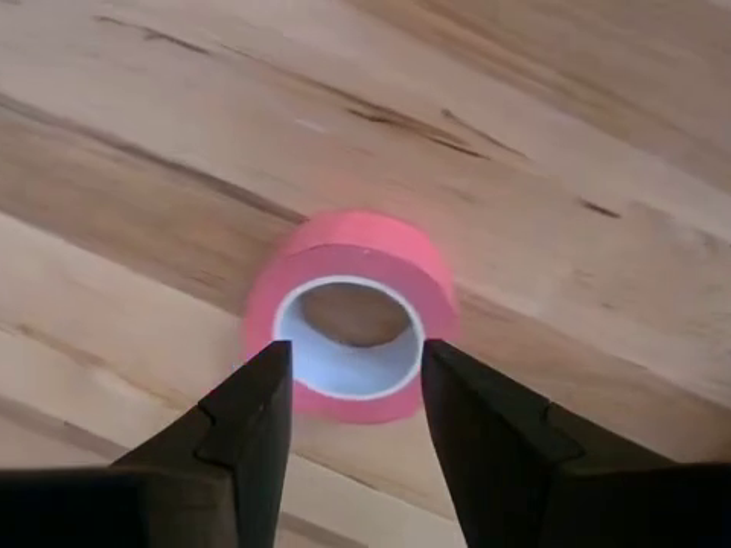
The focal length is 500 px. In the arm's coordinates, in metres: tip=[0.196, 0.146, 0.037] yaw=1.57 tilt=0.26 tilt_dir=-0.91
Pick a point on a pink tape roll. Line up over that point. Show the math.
Pink tape roll: pixel (351, 317)
Spot straight below the gripper: (377, 302)
Error right in the picture ≈ -0.010 m
Error up in the picture ≈ -0.022 m
Picture right, in the arm's axes = (cos(yaw), sin(yaw)) = (cos(1.57), sin(1.57)) = (0.001, 1.000)
Picture up, in the arm's axes = (-sin(yaw), cos(yaw)) = (-1.000, 0.001)
Move = error right * picture right + error up * picture up = -0.010 * (0.001, 1.000) + (-0.022) * (-1.000, 0.001) = (0.022, -0.010) m
Goal = tip + move = (0.196, 0.146) + (0.022, -0.010) = (0.218, 0.136) m
Distance to move = sqrt(0.022^2 + (-0.010)^2) = 0.024 m
Lined up already (within 0.02 m)? 0.024 >= 0.02, so no
